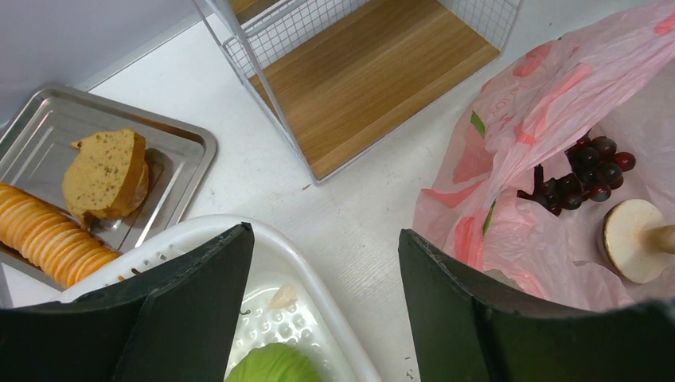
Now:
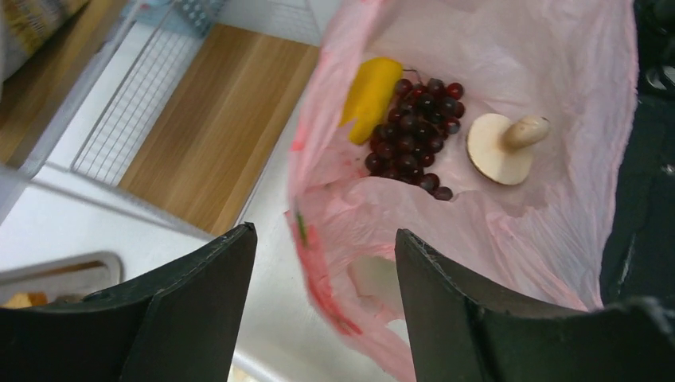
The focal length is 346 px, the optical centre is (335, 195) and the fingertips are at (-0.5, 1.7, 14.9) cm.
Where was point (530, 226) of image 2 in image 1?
out of view
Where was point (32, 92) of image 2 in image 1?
out of view
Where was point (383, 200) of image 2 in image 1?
[545, 231]
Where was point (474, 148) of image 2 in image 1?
[612, 226]
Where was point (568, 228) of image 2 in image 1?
out of view
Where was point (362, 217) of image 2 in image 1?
[525, 237]
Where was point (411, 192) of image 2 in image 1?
[566, 238]
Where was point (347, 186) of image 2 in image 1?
[518, 200]
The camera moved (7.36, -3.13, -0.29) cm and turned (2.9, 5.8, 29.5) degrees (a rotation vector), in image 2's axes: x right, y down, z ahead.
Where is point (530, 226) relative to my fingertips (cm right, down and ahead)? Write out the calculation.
Same point in image 1: out of view, so can't triangulate
Estimated depth ≈ 22.7 cm
Right of the camera = (x − centre x) × depth / focal length = (530 − 335) × 22.7 / 346 = 12.8 cm
Down from the camera = (y − centre y) × depth / focal length = (226 − 195) × 22.7 / 346 = 2.0 cm
Offset = (right, down, depth) − fingertips = (12.8, 2.0, 22.7) − (-0.5, 1.7, 14.9) = (13.3, 0.3, 7.8) cm
Is that point where the fingertips would close? no
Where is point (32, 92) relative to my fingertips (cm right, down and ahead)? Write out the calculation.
Same point in image 1: out of view, so can't triangulate
Estimated depth ≈ 21.0 cm
Right of the camera ≈ -18.7 cm
Down from the camera ≈ -6.3 cm
Offset = (right, down, depth) − fingertips = (-18.7, -6.3, 21.0) − (-0.5, 1.7, 14.9) = (-18.2, -8.0, 6.1) cm
Is that point where the fingertips would close? no
